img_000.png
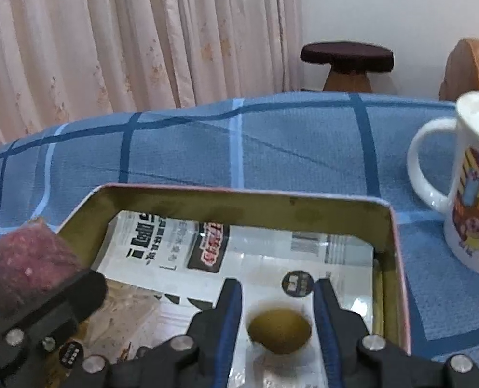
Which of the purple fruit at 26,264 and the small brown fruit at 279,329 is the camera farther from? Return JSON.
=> {"estimate": "small brown fruit"}
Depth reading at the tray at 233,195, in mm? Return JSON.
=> {"estimate_mm": 178}
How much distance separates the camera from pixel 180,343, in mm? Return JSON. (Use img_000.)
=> {"estimate_mm": 76}
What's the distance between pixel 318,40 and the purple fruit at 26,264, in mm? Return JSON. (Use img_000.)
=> {"estimate_mm": 2565}
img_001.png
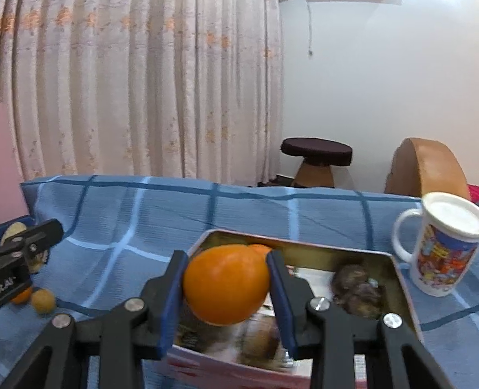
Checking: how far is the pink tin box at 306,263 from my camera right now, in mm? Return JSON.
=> {"estimate_mm": 252}
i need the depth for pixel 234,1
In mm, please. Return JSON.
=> {"estimate_mm": 1519}
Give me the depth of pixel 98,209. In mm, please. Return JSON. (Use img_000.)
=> {"estimate_mm": 205}
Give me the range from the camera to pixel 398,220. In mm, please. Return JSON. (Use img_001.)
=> {"estimate_mm": 260}
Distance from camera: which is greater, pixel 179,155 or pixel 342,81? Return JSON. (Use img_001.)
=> {"estimate": "pixel 342,81"}
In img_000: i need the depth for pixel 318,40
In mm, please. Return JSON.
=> {"estimate_mm": 2172}
